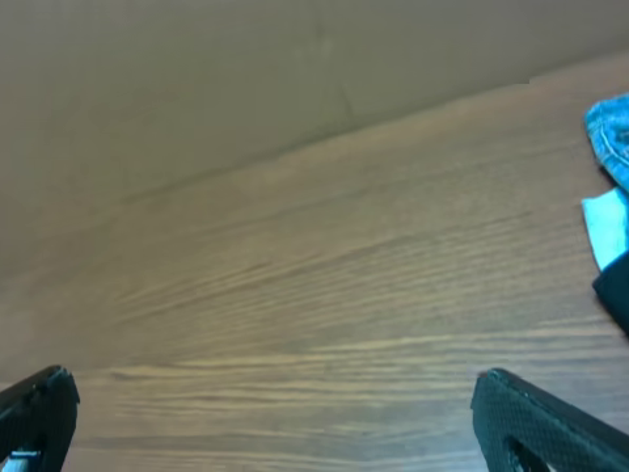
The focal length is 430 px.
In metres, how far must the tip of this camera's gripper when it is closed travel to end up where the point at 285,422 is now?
0.247

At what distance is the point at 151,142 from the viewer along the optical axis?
67.9 cm

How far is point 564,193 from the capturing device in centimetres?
39.4

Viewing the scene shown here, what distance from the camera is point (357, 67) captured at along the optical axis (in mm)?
582

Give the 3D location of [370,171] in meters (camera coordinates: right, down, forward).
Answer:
(0.068, -0.080, 0.537)

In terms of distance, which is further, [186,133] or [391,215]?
[186,133]

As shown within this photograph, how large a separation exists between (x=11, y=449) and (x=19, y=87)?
740 millimetres

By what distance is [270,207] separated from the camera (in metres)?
0.558

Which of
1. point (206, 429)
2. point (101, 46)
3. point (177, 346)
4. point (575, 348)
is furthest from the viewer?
point (101, 46)

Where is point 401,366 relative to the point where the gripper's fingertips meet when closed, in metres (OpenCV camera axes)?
(0.073, 0.062, 0.226)

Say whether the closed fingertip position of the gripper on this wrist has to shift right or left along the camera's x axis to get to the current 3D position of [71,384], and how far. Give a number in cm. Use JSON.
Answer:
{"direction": "left", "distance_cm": 4.5}

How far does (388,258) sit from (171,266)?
0.933 feet

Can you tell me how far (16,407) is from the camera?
69 mm

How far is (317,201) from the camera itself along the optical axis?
52.8 cm

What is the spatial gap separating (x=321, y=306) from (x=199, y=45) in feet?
1.329

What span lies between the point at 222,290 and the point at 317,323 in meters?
0.135

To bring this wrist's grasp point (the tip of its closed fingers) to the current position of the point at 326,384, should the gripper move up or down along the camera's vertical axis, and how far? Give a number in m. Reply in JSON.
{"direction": "down", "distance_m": 0.080}

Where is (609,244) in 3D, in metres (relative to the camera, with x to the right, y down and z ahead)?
(0.216, 0.006, 0.331)

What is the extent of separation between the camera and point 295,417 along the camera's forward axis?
0.318 meters

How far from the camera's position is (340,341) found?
0.357 meters

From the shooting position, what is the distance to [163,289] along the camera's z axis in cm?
50.2

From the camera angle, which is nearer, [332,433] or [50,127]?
[332,433]

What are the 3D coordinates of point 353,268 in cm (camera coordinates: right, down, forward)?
(3.6, 3.1, 41.7)

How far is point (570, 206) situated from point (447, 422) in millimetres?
221

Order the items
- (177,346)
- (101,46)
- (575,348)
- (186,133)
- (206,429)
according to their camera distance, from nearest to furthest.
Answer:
(575,348)
(206,429)
(177,346)
(101,46)
(186,133)

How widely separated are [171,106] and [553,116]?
19.95 inches

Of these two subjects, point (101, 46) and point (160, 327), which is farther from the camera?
point (101, 46)
